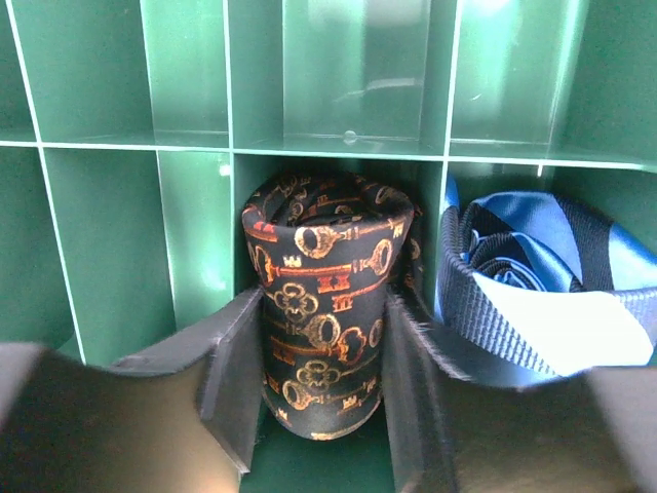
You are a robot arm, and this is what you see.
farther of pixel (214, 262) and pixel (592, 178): pixel (214, 262)
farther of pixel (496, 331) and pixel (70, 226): pixel (70, 226)
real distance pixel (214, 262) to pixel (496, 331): 0.141 m
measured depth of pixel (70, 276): 0.132 m
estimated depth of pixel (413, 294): 0.128 m
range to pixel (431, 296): 0.113 m
